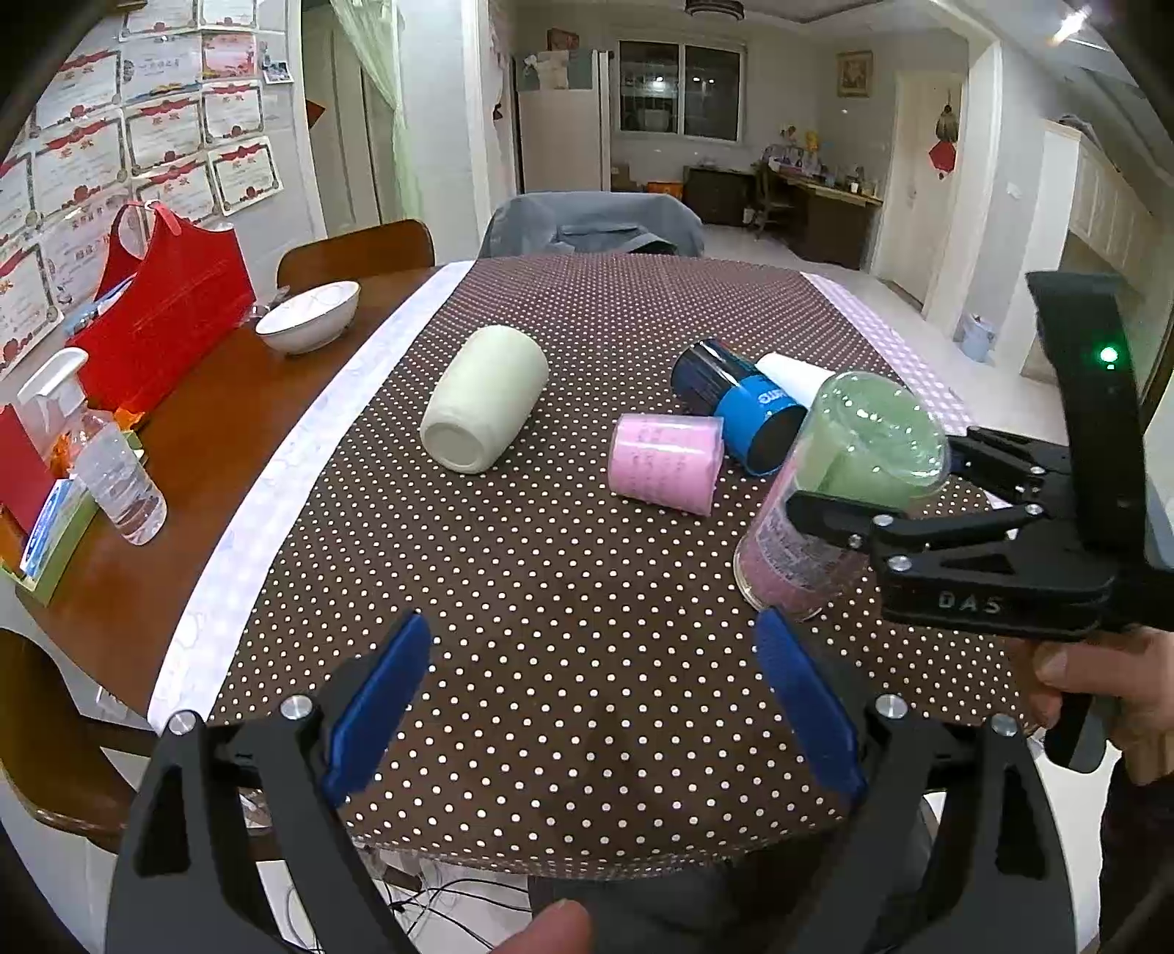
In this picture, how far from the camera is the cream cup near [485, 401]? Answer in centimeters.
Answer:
29.7 centimeters
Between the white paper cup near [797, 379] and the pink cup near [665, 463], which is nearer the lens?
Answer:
the pink cup
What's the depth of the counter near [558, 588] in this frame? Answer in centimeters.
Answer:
25.9 centimeters
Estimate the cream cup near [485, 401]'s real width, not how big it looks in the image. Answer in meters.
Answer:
0.070 meters
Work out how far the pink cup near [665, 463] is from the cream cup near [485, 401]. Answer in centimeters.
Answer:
12.7 centimeters
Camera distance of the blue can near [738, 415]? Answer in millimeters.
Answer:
300 millimeters
